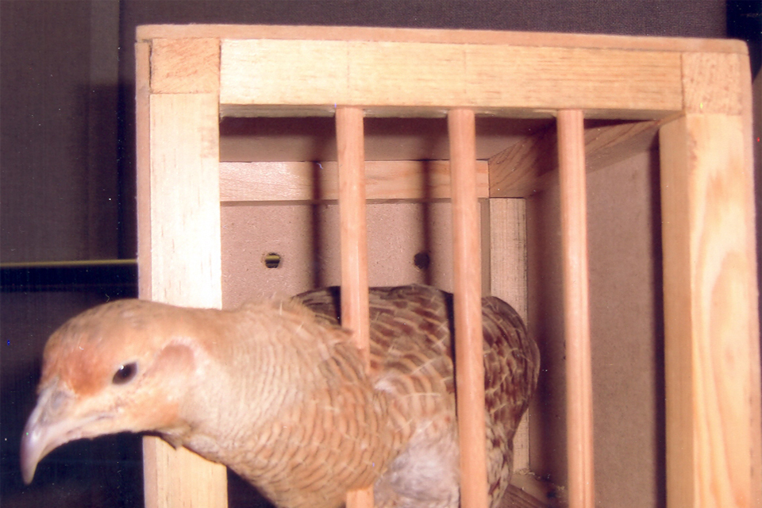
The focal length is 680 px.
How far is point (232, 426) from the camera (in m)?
0.184
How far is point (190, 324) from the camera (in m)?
0.176
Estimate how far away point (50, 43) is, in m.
0.383
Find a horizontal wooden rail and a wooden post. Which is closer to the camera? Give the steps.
Horizontal wooden rail: at (327, 179), depth ≈ 33.1 cm
Wooden post: at (510, 281), depth ≈ 36.6 cm
Compare the depths: 33.1 < 36.6
Answer: horizontal wooden rail
